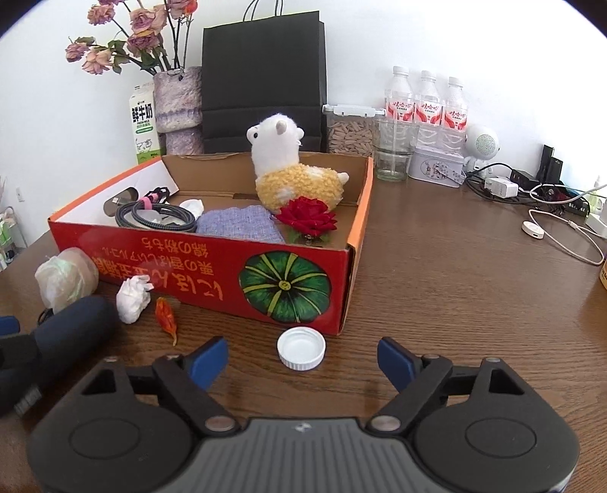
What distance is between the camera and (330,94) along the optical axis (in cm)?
53.6

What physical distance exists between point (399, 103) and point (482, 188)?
240mm

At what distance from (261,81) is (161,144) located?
31.3 centimetres

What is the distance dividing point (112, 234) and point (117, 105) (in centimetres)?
75.7

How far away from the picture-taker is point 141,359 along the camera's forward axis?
0.172m

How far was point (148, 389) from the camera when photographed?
7.8 centimetres

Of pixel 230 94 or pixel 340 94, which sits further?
pixel 340 94

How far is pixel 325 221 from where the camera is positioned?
28.6cm

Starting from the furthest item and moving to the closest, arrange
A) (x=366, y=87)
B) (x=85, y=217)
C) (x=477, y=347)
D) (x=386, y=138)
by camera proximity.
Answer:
(x=366, y=87)
(x=386, y=138)
(x=85, y=217)
(x=477, y=347)

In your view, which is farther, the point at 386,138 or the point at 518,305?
the point at 386,138

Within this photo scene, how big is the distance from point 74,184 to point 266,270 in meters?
1.141

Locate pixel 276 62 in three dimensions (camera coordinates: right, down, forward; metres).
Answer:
(-0.052, -0.400, 0.423)

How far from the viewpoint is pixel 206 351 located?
0.111 meters

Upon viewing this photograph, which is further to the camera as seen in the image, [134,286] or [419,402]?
[134,286]

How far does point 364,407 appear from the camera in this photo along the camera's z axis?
0.149 meters

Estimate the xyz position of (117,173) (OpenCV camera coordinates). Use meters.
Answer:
(-0.622, -0.333, 0.745)

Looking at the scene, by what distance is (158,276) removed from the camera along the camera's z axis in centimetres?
20.2

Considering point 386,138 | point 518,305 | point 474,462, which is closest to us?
point 474,462

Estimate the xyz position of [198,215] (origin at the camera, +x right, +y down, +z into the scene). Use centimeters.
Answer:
(-12.6, -7.0, 31.7)

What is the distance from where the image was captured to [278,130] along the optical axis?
0.917 ft

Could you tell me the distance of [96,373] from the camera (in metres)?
0.068

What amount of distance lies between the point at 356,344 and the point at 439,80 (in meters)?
0.596

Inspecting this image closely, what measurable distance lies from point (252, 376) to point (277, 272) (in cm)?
6.7
